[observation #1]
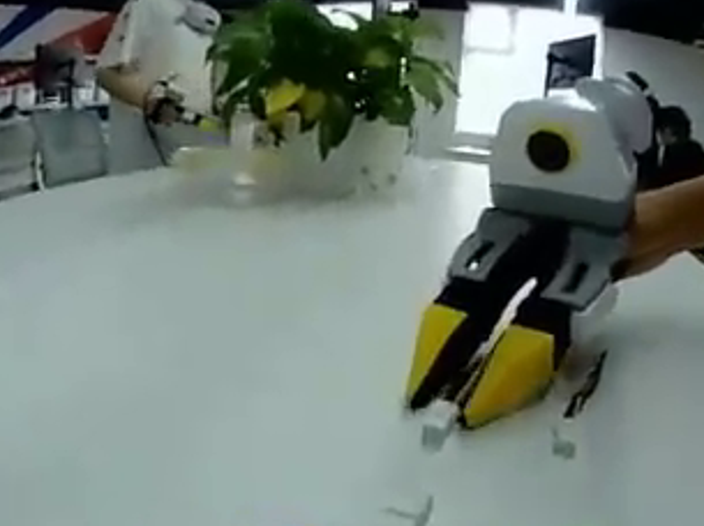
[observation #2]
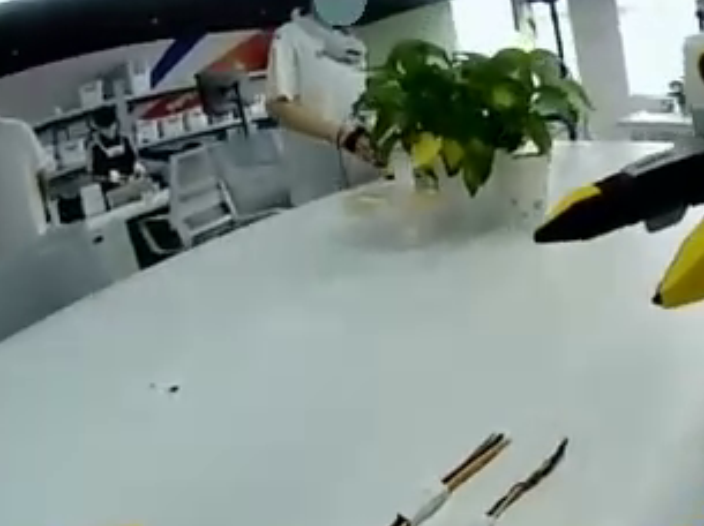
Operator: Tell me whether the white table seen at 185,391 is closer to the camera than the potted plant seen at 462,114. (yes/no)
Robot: yes
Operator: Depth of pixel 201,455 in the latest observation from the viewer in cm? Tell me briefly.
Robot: 35.2 centimeters or so.
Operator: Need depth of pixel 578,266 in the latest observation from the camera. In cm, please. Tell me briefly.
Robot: Approximately 55.7 centimeters.
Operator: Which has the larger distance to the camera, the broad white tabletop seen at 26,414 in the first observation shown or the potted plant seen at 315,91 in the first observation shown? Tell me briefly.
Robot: The potted plant, by depth.
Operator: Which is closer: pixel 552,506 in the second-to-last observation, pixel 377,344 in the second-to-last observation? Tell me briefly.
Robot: Pixel 552,506 in the second-to-last observation is closer to the camera.
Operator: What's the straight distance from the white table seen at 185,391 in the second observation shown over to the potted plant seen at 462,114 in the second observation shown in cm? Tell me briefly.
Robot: 54.3 centimeters or so.
